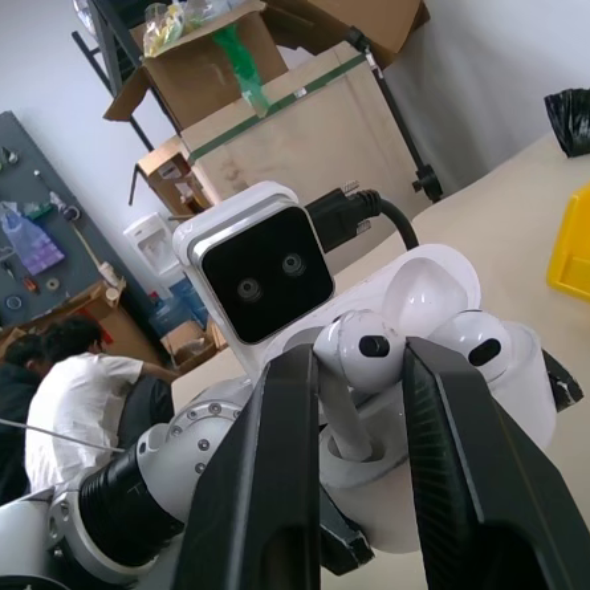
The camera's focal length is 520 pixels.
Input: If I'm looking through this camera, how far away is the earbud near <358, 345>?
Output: It's about 0.097 metres away.
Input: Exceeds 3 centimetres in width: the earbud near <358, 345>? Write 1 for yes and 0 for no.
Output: 0
